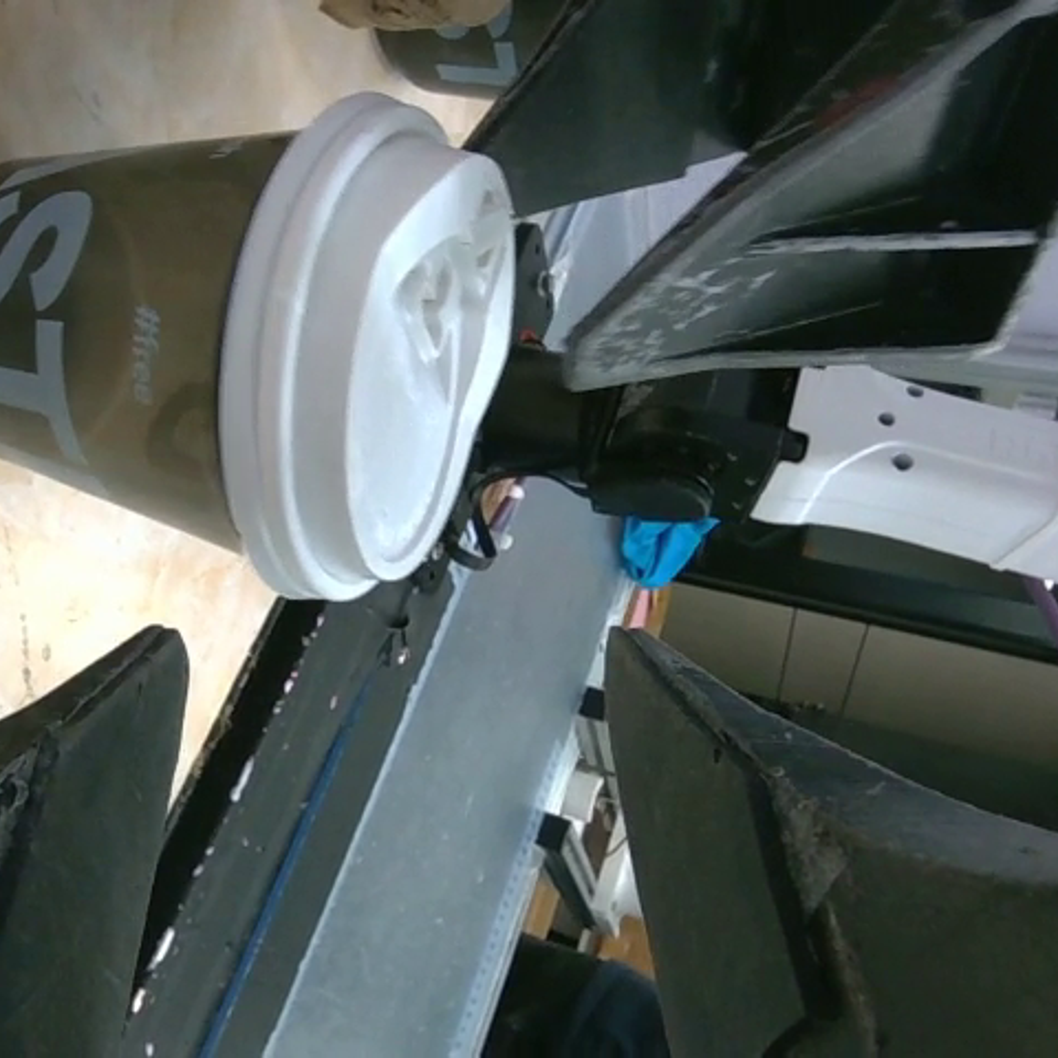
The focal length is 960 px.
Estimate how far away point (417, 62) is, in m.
0.337
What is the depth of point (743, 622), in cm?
443.2
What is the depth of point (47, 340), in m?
0.164
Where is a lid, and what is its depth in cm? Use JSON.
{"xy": [366, 336], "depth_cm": 14.5}
